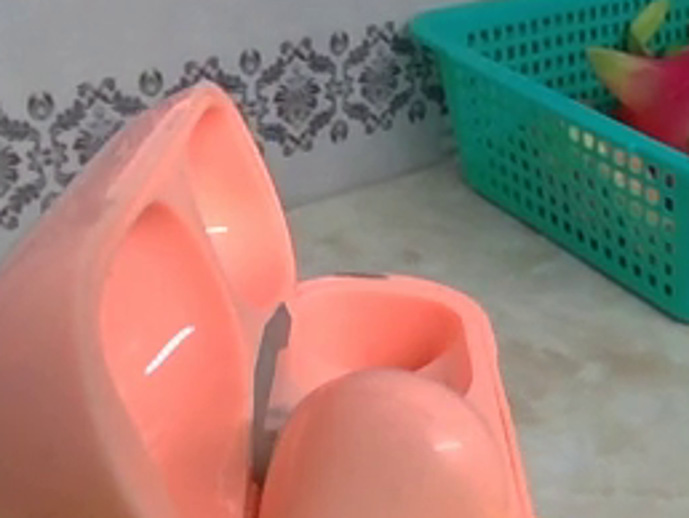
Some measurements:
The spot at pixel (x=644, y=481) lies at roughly 44 cm from the camera.
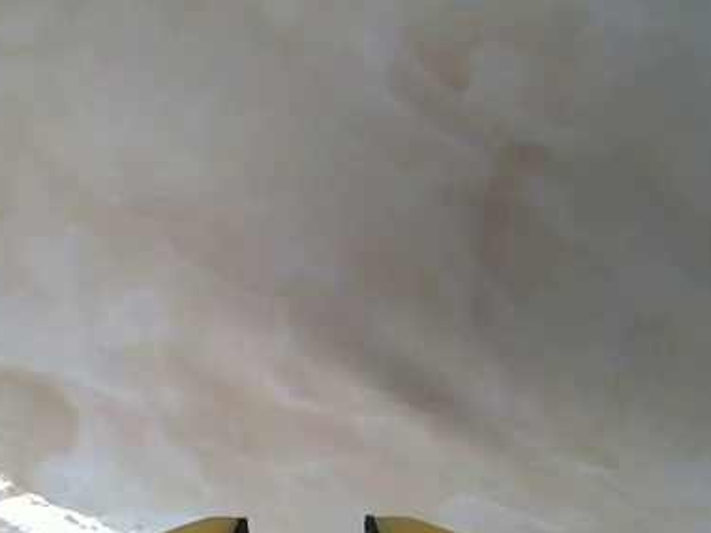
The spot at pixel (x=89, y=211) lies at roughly 13 cm from the camera.
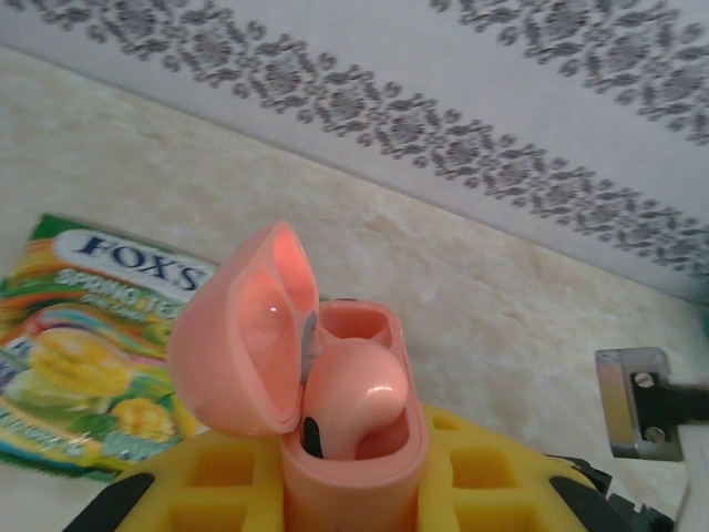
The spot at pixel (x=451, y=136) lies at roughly 40 cm from the camera.
